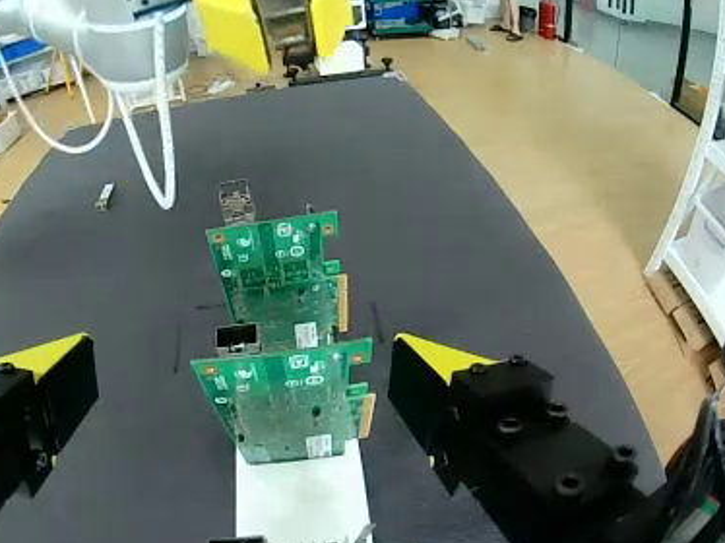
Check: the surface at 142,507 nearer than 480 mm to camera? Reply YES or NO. YES
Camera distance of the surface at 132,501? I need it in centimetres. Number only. 21.0
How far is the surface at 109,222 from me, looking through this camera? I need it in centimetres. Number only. 42.1
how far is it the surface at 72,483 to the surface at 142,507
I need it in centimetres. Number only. 5.8
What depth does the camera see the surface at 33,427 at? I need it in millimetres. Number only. 59
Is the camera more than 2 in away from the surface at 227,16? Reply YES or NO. YES
